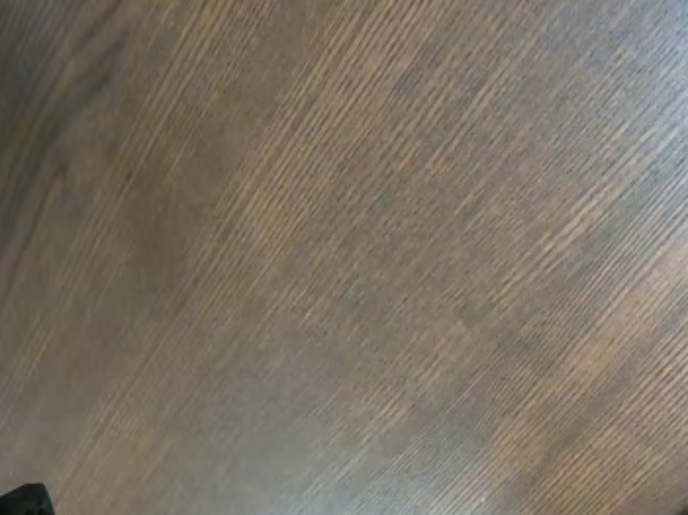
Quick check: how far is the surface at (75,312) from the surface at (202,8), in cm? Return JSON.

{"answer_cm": 15.2}

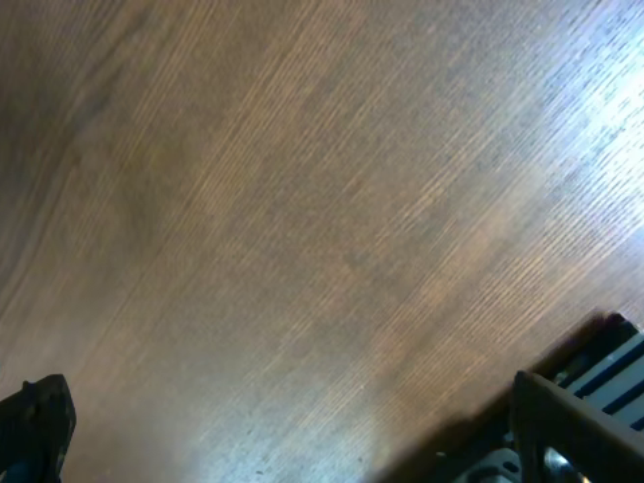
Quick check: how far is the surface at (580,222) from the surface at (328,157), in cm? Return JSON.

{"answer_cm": 14.3}

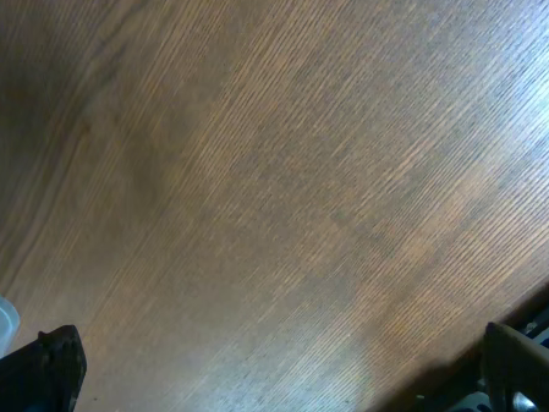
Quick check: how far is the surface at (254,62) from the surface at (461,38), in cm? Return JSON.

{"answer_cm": 12.0}

